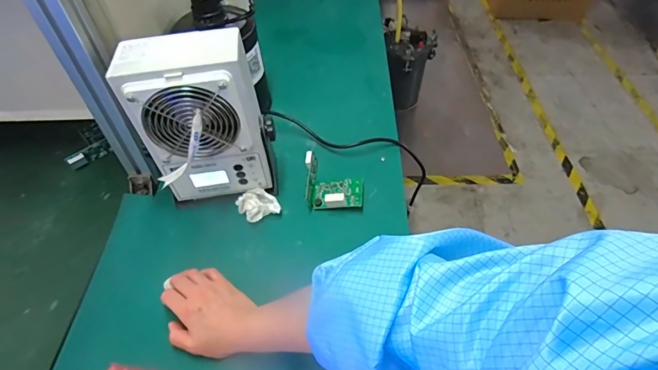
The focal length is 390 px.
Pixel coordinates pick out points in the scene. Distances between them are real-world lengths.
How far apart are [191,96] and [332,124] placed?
347 mm

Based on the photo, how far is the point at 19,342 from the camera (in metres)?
0.506

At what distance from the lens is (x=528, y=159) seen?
71.74 inches

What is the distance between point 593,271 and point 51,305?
0.632m

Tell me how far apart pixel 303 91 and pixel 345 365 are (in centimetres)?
64.7

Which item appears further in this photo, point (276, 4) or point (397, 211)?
point (276, 4)

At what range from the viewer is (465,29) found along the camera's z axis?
255.2 cm

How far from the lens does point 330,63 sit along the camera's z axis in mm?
877

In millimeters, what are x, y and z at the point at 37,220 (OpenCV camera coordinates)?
(-476, 58, 633)

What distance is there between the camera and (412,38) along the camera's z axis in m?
1.855

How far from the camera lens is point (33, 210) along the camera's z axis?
2.124ft

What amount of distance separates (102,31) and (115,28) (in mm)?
17

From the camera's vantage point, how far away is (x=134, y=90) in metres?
0.445

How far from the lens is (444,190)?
5.565ft

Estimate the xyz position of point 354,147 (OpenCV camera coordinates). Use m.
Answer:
(0.044, -0.066, 0.681)

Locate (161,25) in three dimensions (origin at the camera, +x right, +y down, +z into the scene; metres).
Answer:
(-0.280, -0.267, 0.650)

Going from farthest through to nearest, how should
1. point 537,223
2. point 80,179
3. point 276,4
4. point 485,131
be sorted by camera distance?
point 485,131
point 537,223
point 276,4
point 80,179

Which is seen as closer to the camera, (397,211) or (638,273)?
(638,273)

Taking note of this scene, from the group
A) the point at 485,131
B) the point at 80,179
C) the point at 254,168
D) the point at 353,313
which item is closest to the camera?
the point at 353,313

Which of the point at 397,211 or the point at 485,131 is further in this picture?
the point at 485,131

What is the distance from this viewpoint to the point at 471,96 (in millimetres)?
2128

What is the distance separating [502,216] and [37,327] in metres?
1.544

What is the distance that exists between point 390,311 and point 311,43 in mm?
794
